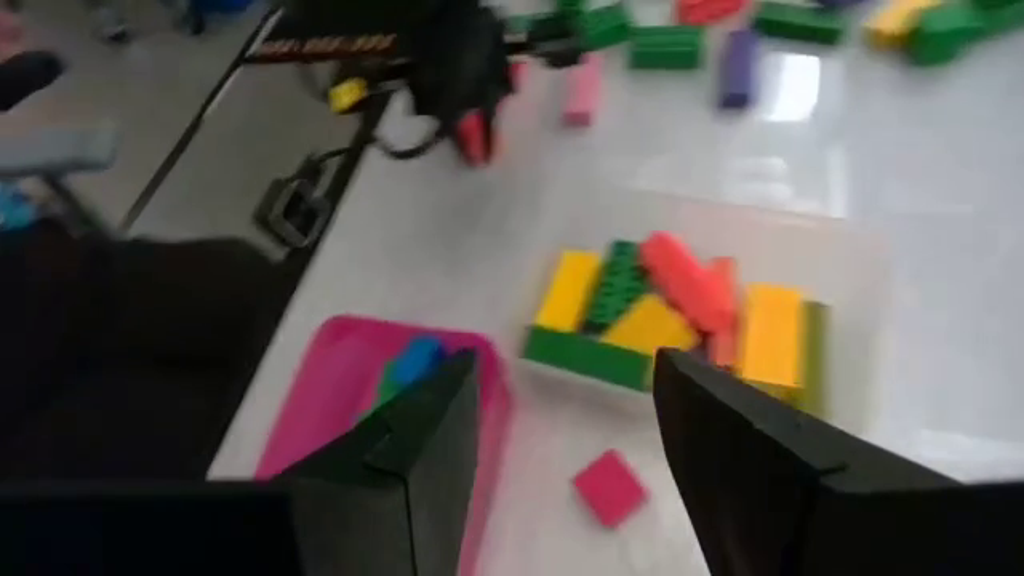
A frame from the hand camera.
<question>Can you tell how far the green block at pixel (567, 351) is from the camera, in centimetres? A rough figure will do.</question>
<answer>It's 30 cm away.</answer>
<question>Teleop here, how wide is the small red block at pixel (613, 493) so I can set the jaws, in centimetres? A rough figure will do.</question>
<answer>I'd estimate 3 cm.</answer>
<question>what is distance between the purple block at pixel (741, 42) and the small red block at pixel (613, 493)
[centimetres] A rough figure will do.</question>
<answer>Straight line: 38 cm.</answer>
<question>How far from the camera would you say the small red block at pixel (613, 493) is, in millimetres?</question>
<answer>The small red block at pixel (613, 493) sits about 276 mm away.</answer>
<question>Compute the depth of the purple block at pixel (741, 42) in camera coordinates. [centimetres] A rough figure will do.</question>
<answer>About 43 cm.</answer>
